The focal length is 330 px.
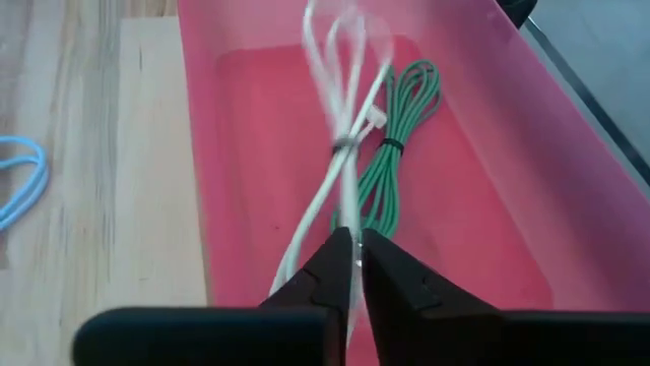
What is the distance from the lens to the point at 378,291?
0.08m

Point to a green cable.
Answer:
[391,167]

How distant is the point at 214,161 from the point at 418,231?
0.428 ft

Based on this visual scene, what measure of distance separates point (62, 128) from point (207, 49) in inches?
4.01

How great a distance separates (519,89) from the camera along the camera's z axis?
0.20 m

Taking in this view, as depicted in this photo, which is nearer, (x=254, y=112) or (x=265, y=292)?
(x=265, y=292)

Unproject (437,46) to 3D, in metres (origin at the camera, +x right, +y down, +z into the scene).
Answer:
(0.087, -0.110, 0.259)

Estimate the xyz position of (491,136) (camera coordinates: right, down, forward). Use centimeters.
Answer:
(11.3, -3.4, 22.7)

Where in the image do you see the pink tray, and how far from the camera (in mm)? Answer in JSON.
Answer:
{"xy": [488, 183], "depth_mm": 217}

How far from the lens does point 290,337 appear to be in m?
0.04

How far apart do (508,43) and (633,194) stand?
112 millimetres

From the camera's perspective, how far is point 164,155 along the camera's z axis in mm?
202

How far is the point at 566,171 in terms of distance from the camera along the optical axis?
7.16 inches

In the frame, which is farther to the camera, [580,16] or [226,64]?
[580,16]

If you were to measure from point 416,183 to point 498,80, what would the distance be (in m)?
0.09

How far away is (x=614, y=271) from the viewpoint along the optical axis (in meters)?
0.16

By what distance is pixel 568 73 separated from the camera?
1755mm

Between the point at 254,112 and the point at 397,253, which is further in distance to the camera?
the point at 254,112

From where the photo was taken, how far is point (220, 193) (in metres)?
0.19

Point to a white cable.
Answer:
(340,132)
